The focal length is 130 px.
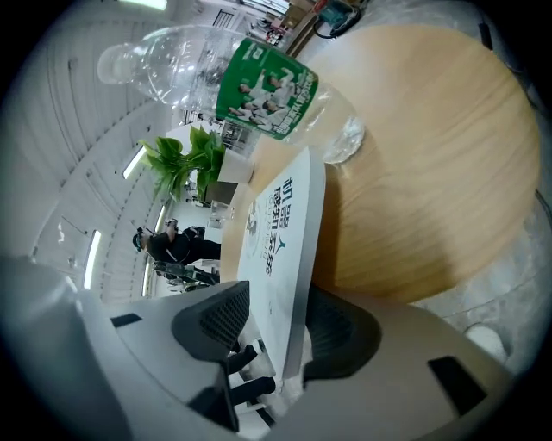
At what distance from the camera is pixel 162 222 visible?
4.44 metres

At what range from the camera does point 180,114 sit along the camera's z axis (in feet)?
10.34

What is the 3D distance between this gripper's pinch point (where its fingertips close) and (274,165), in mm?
219

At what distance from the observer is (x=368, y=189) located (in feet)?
0.30

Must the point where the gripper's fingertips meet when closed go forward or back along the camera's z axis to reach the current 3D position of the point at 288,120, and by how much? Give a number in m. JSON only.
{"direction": "back", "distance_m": 0.032}

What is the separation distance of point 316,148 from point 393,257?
10.0 centimetres

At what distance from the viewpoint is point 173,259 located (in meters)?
1.40

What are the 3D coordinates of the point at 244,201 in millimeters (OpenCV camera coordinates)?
(-98, -55, 416)

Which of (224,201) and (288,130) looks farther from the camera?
(224,201)

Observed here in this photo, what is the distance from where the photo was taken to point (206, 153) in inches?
12.36

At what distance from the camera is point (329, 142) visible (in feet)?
0.31

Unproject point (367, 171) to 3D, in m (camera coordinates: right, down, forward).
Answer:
(0.078, -0.039, 0.092)

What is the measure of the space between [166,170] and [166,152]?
0.05 meters

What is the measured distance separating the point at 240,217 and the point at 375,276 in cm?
40.7

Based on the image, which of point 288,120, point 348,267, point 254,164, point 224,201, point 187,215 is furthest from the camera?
point 187,215

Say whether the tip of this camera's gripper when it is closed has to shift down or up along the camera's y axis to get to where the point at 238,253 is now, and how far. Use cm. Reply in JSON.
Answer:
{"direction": "down", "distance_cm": 5.3}

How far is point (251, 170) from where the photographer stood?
15.18 inches

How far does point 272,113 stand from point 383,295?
0.14 meters

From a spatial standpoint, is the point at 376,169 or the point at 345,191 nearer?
the point at 376,169

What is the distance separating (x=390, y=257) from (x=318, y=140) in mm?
100

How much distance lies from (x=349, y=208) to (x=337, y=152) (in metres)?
0.05

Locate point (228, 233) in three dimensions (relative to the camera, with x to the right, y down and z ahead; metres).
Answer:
(-0.219, 0.071, 0.593)

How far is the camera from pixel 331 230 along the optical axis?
11.8cm

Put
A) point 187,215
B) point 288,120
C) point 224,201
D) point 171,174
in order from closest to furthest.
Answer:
point 288,120 → point 171,174 → point 224,201 → point 187,215

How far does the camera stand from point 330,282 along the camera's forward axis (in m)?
0.11

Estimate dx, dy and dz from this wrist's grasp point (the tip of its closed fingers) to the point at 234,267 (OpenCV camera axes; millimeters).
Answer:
(-127, 109, 302)

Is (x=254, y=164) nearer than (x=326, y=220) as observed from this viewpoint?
No
